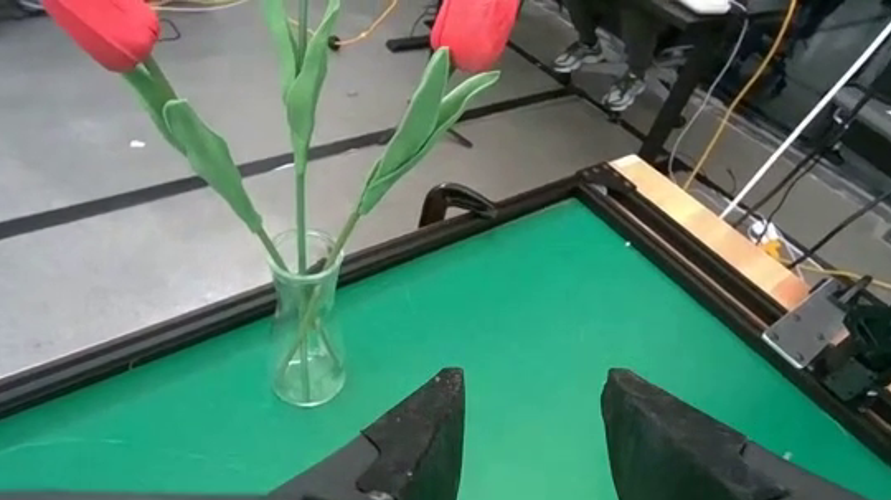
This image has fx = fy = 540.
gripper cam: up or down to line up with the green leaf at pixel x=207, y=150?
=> up
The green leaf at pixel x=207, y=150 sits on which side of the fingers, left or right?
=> left
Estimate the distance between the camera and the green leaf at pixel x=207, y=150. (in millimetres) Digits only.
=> 239
